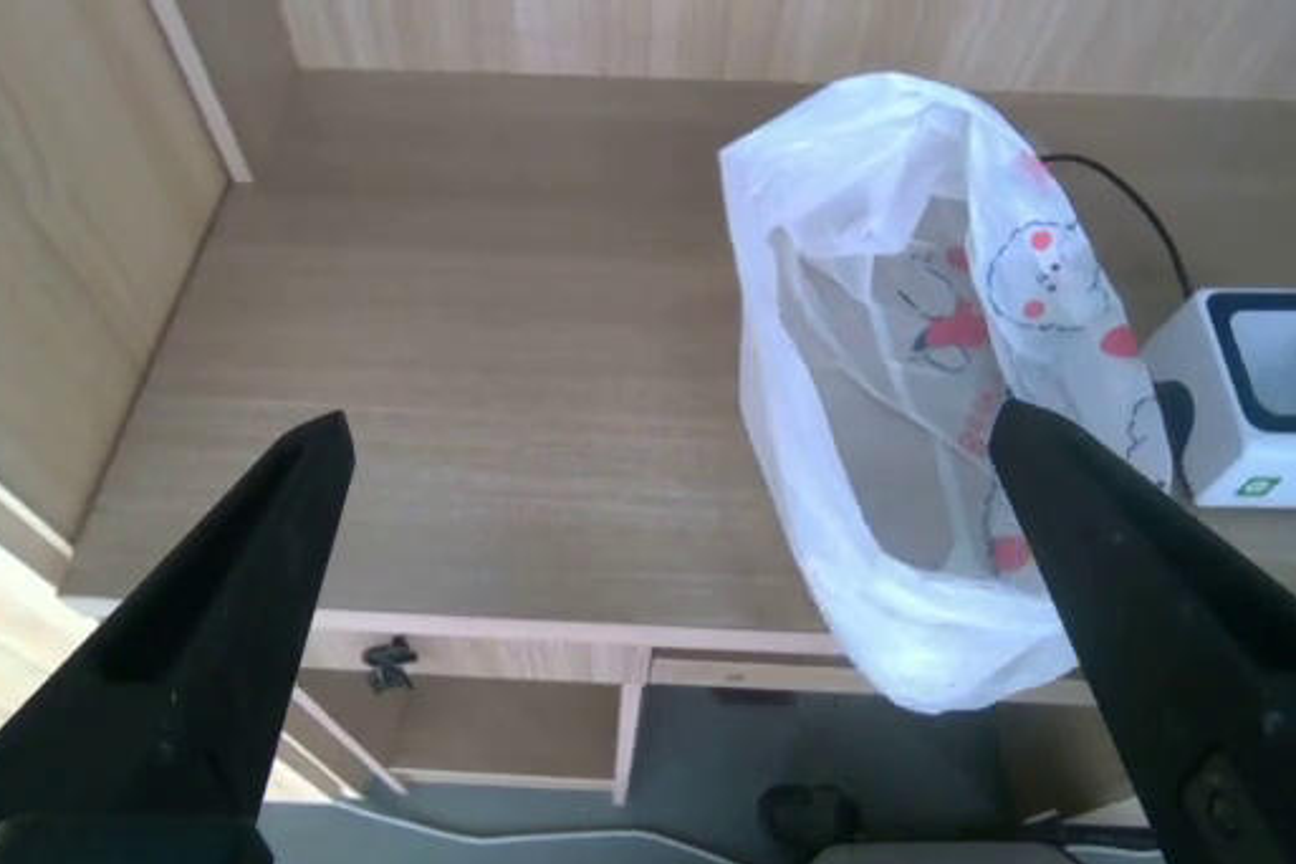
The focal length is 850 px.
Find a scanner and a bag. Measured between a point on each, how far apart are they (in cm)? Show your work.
Scanner: at (1292, 392), depth ≈ 44.6 cm
Bag: at (920, 380), depth ≈ 51.8 cm
Offset in the image plane ≈ 17.1 cm
Depth offset = 51.8 − 44.6 = 7.2 cm
Distance = √(offset in the image plane² + depth offset²) = √(17.1² + 7.2²) = 18.6 cm
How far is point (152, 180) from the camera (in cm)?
52.2
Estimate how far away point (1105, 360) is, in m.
0.448
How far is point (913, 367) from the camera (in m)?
0.523
